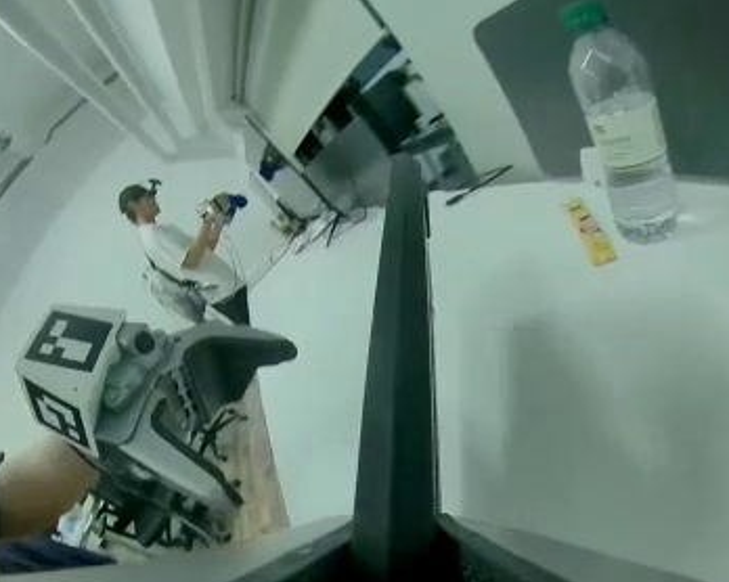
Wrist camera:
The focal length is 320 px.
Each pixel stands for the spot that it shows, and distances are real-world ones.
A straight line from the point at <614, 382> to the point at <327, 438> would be 31 cm long.
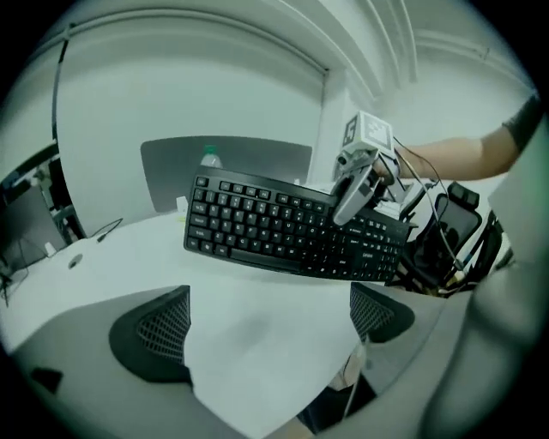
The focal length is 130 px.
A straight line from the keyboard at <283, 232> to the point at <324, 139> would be 119 cm long.
